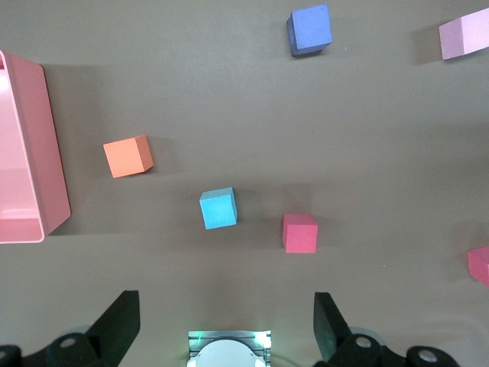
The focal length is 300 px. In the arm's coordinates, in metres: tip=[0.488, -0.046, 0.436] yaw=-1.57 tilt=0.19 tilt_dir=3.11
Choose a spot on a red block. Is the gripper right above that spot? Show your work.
Red block: pixel (299, 237)
Where the gripper would land: (242, 155)
Gap right in the image ≈ 0.107 m
Gap up in the image ≈ -0.149 m
Image right, in the arm's axes = (cos(yaw), sin(yaw)) = (cos(-1.57), sin(-1.57)) = (0.001, -1.000)
Image up, in the arm's axes = (-sin(yaw), cos(yaw)) = (1.000, 0.001)
Move = gap right · image right + gap up · image up = 0.107 · (0.001, -1.000) + (-0.149) · (1.000, 0.001) = (-0.149, -0.107) m
New position = tip + move = (0.488, -0.046) + (-0.149, -0.107) = (0.339, -0.153) m
Distance to move = √((-0.149)² + (-0.107)²) = 0.183 m
Lined up (within 0.02 m)? 0.183 ≥ 0.02, so no
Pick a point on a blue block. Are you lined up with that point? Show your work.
Blue block: pixel (218, 204)
Where the gripper would land: (242, 155)
Gap right in the image ≈ -0.047 m
Gap up in the image ≈ -0.079 m
Image right, in the arm's axes = (cos(yaw), sin(yaw)) = (cos(-1.57), sin(-1.57)) = (0.001, -1.000)
Image up, in the arm's axes = (-sin(yaw), cos(yaw)) = (1.000, 0.001)
Move = gap right · image right + gap up · image up = -0.047 · (0.001, -1.000) + (-0.079) · (1.000, 0.001) = (-0.079, 0.047) m
New position = tip + move = (0.488, -0.046) + (-0.079, 0.047) = (0.409, 0.001) m
Distance to move = √((-0.079)² + 0.047²) = 0.092 m
Lined up (within 0.02 m)? 0.092 ≥ 0.02, so no
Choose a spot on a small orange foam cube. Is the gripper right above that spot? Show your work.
Small orange foam cube: pixel (127, 154)
Where the gripper would land: (242, 155)
Gap right in the image ≈ -0.203 m
Gap up in the image ≈ 0.018 m
Image right, in the arm's axes = (cos(yaw), sin(yaw)) = (cos(-1.57), sin(-1.57)) = (0.001, -1.000)
Image up, in the arm's axes = (-sin(yaw), cos(yaw)) = (1.000, 0.001)
Move = gap right · image right + gap up · image up = -0.203 · (0.001, -1.000) + 0.018 · (1.000, 0.001) = (0.018, 0.203) m
New position = tip + move = (0.488, -0.046) + (0.018, 0.203) = (0.506, 0.157) m
Distance to move = √(0.018² + 0.203²) = 0.204 m
Lined up (within 0.02 m)? 0.204 ≥ 0.02, so no
